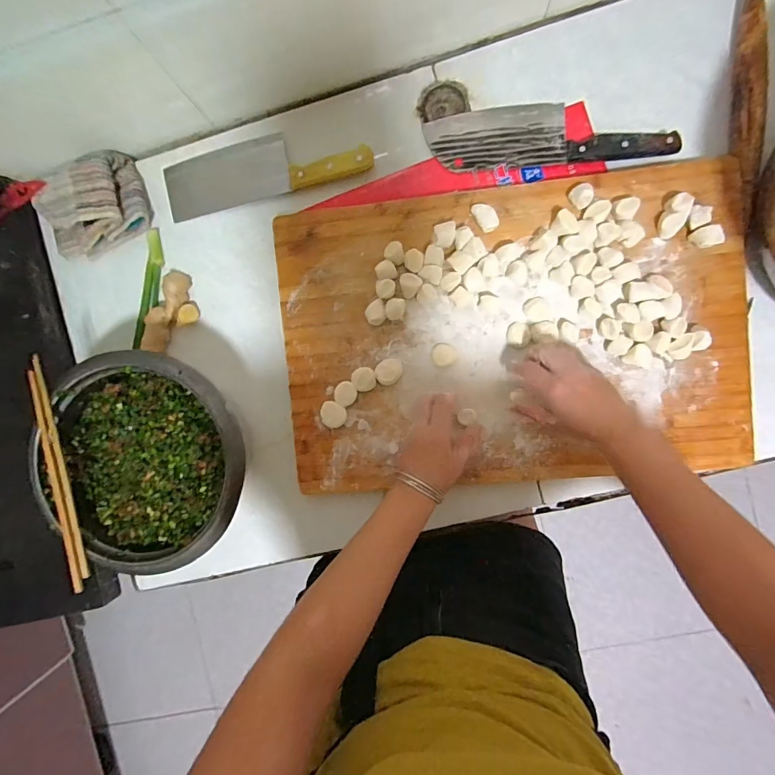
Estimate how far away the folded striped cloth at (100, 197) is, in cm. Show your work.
Edges: (38, 213), (136, 164)
Actual size ≈ 15.1 cm
Size in pixels = √((136 - 38)² + (213 - 164)²) = 110 px
Focal length ≈ 390 px
Distance from the camera = focal length × actual size / size in pixels = 390 × 15.1 / 110 = 53.5 cm
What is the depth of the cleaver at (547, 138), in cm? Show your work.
Edges: (429, 149), (676, 131)
Actual size ≈ 31.1 cm
Size in pixels = √((676 - 429)² + (149 - 131)²) = 248 px
Distance from the camera = focal length × actual size / size in pixels = 390 × 31.1 / 248 = 48.9 cm
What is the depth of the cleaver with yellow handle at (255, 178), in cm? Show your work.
Edges: (169, 202), (371, 148)
Actual size ≈ 28.6 cm
Size in pixels = √((371 - 169)² + (202 - 148)²) = 209 px
Distance from the camera = focal length × actual size / size in pixels = 390 × 28.6 / 209 = 53.4 cm
